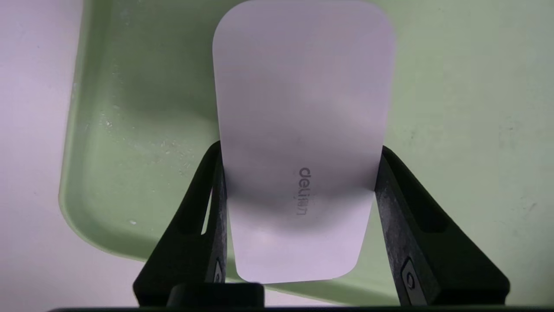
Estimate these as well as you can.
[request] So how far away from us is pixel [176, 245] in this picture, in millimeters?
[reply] 80 millimeters
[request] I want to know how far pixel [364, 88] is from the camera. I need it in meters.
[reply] 0.108 meters
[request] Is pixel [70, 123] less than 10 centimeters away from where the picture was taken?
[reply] No
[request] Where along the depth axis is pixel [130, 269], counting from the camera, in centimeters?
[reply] 17.8 centimeters
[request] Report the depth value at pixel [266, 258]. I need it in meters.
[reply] 0.145 meters
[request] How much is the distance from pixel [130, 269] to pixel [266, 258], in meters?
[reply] 0.098 meters
